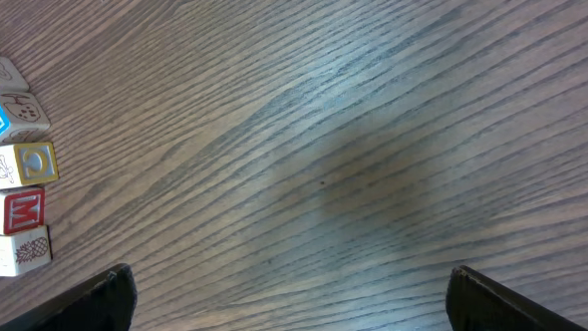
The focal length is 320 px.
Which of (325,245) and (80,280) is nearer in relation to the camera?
(325,245)

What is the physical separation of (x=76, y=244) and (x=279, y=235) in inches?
6.62

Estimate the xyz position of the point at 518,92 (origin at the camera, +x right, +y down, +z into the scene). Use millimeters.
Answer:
(125, -41, 179)

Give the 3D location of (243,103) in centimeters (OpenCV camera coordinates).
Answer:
(-3.3, -4.1, 21.2)

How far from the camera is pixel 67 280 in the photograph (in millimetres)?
259

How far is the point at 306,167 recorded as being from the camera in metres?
0.208

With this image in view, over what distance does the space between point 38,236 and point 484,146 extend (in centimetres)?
32.3

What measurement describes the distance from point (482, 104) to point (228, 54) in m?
0.157

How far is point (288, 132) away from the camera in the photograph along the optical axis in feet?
0.683

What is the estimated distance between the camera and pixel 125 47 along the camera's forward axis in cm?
22.5

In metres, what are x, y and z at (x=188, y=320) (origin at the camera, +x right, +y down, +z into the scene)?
(-0.079, 0.116, 0.240)

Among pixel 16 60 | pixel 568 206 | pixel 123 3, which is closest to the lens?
pixel 568 206

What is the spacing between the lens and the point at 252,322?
0.751ft

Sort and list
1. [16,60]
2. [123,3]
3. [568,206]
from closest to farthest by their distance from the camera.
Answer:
[568,206], [123,3], [16,60]

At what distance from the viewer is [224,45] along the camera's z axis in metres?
0.210

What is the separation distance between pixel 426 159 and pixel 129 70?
0.208 m

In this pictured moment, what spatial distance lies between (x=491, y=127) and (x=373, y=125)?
66 millimetres

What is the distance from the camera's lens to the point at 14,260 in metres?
0.230

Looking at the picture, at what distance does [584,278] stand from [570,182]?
0.055m

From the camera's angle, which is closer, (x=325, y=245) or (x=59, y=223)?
(x=325, y=245)

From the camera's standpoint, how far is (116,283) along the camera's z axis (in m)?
0.085

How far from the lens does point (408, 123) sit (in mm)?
193

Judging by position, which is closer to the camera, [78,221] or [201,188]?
[201,188]
